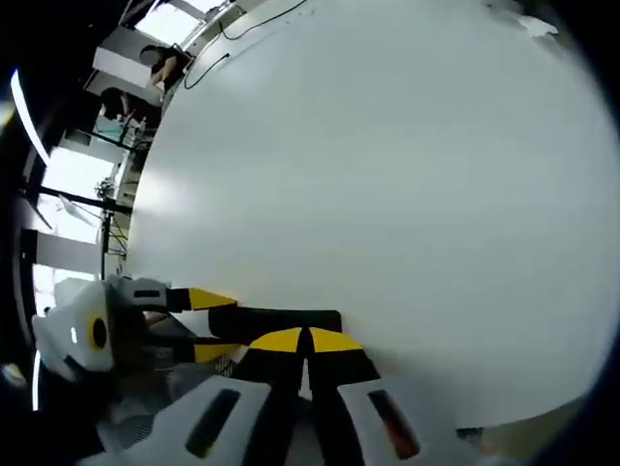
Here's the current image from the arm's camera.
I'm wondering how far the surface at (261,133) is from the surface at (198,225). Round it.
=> roughly 15 cm
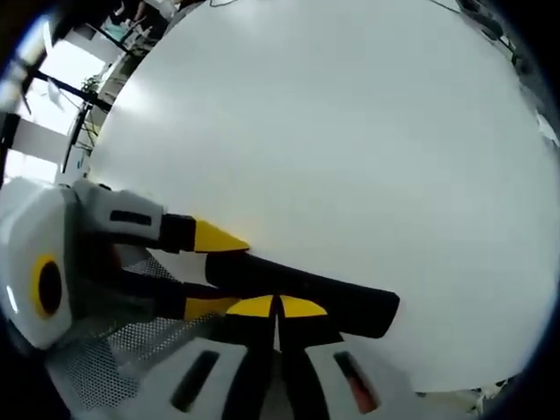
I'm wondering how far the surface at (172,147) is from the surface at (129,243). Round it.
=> roughly 16 cm
